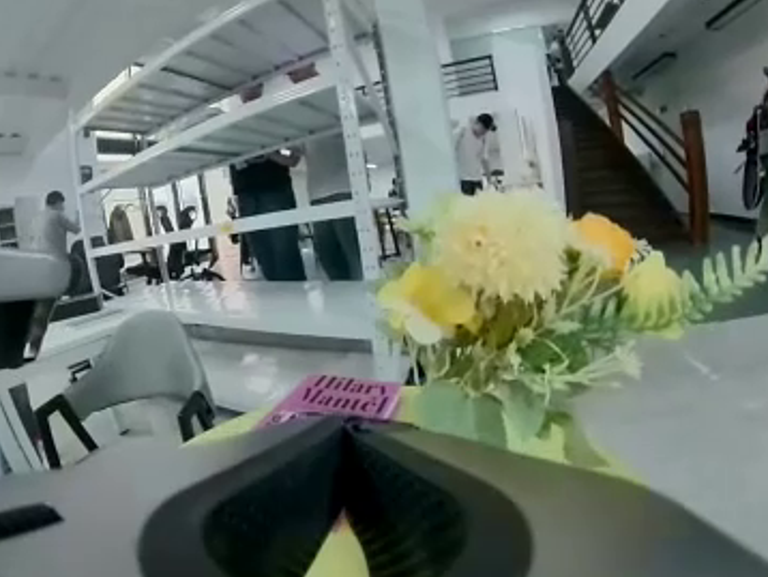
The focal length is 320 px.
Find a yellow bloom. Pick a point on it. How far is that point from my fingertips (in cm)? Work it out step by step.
Where the fingertips would meet: pixel (324, 405), depth ≈ 10.7 cm
Yellow bloom: pixel (423, 305), depth ≈ 15.5 cm
Forward = object depth - fingertip depth = 15.5 - 10.7 = 4.8 cm
Right of the fingertips ≈ 4.6 cm
Down from the fingertips ≈ -2.7 cm
Distance = √(forward² + right² + down²) = √(4.8² + 4.6² + (-2.7)²) = 7.2 cm
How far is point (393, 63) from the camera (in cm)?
131.4
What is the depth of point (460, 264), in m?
0.148
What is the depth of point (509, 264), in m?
0.135
